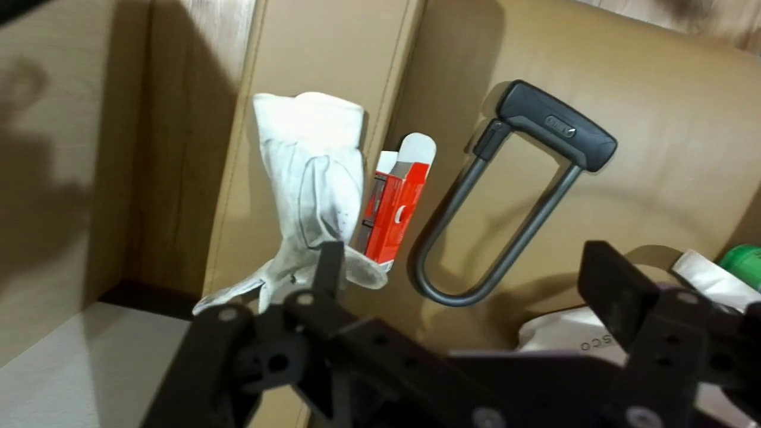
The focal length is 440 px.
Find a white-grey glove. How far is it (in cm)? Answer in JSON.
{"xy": [315, 179], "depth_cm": 27.7}
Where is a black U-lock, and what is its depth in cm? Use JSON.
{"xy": [555, 125], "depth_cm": 49.0}
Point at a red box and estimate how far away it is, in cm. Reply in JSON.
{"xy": [396, 209], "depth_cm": 51.8}
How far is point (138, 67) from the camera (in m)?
0.904
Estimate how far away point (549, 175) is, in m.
0.524
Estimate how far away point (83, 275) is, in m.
0.910
